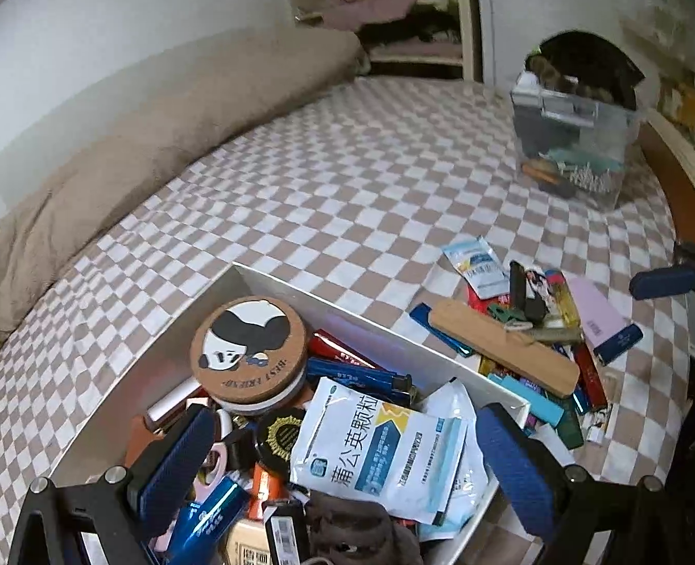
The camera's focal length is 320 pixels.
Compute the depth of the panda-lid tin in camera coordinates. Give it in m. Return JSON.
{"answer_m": 0.235}
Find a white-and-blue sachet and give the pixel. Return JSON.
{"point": [382, 443]}
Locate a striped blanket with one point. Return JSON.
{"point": null}
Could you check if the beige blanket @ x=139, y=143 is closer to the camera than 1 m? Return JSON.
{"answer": true}
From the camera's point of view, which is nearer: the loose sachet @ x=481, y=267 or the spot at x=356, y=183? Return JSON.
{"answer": "loose sachet @ x=481, y=267"}
